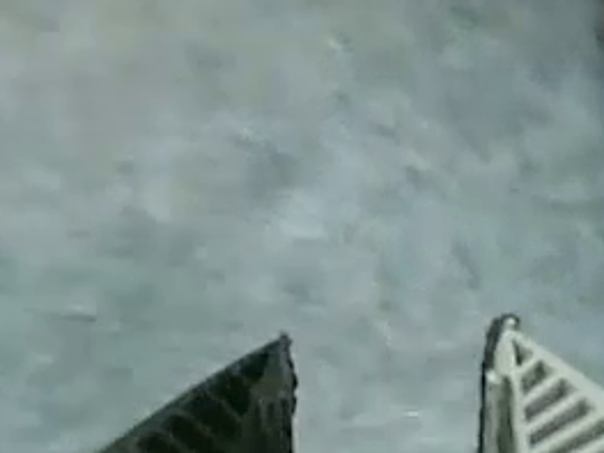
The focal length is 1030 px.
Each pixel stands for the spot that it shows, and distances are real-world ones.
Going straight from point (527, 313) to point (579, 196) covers 0.9 inches.
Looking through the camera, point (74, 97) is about 8.2 inches away.
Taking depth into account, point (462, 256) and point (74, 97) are 3.2 inches apart.
